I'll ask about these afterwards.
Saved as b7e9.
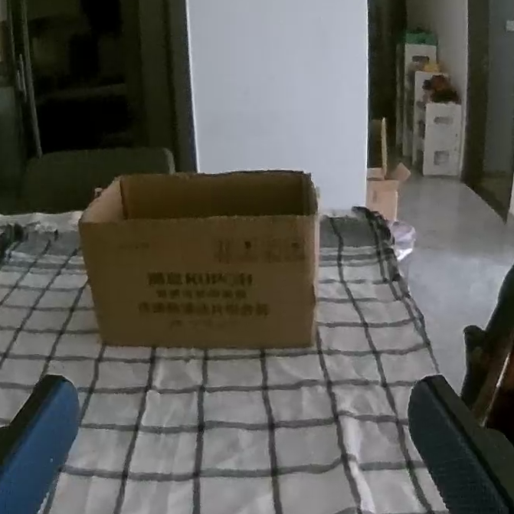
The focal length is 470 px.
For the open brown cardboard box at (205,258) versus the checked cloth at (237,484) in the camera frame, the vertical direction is up.
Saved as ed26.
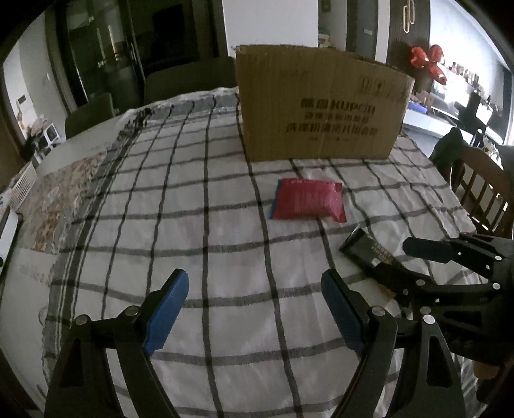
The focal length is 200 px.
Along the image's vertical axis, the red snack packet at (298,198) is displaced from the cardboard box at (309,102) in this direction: down.
